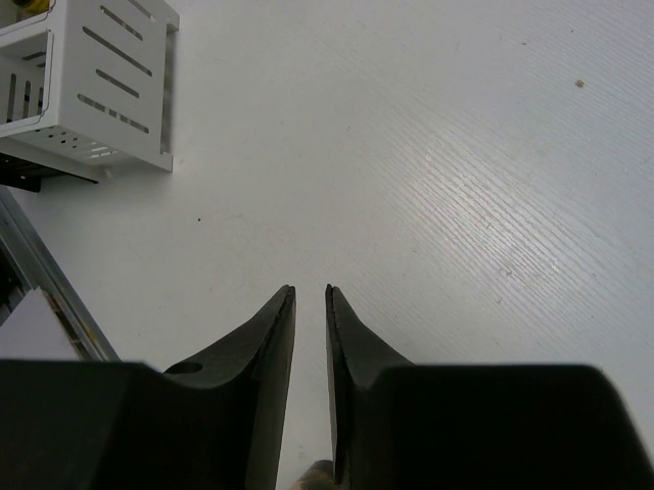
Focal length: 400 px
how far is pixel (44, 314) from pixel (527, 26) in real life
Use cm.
58.7
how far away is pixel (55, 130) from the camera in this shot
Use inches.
13.0
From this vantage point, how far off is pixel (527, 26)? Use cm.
32.6
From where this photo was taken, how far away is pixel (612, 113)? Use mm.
298
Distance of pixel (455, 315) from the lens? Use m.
0.320
